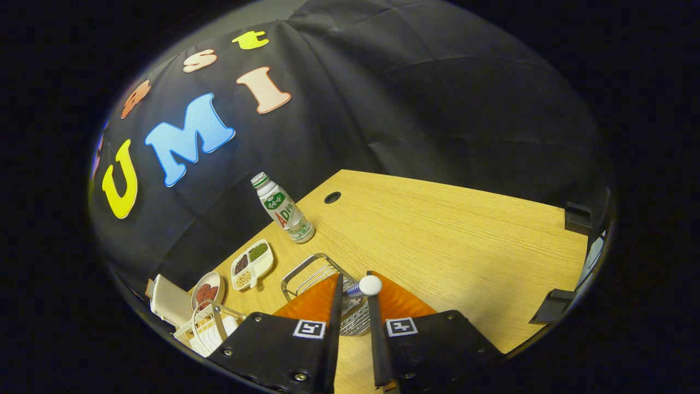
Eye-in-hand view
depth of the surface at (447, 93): 44.6 cm
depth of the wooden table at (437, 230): 28.2 cm
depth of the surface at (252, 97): 54.5 cm
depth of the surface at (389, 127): 70.2 cm
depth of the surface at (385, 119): 68.7 cm
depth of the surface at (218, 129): 50.4 cm
